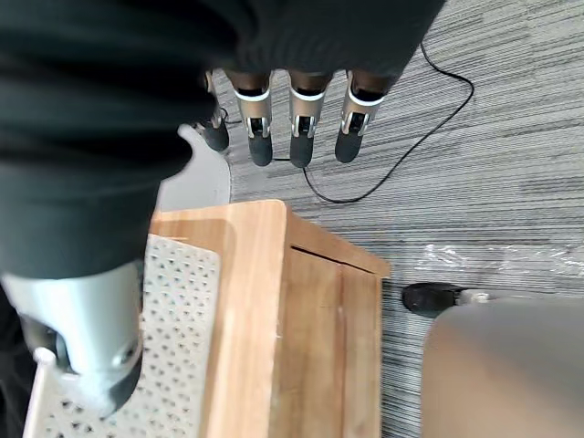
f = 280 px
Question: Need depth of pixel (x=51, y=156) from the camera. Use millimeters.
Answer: 44 millimeters

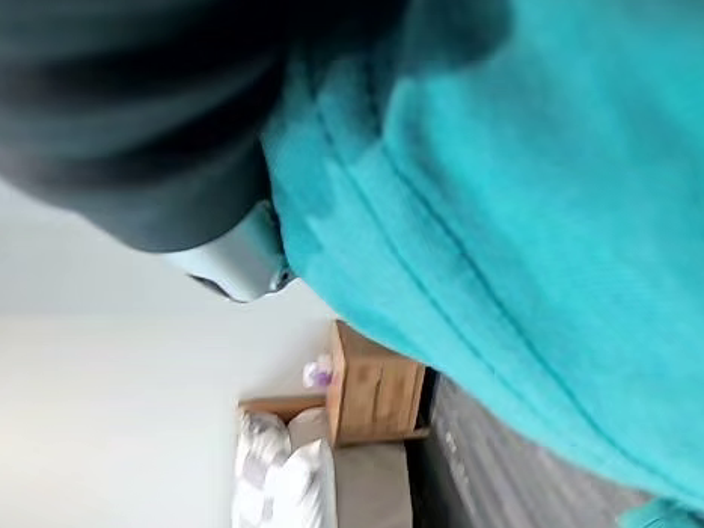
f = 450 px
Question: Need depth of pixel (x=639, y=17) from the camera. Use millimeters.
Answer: 64 millimeters

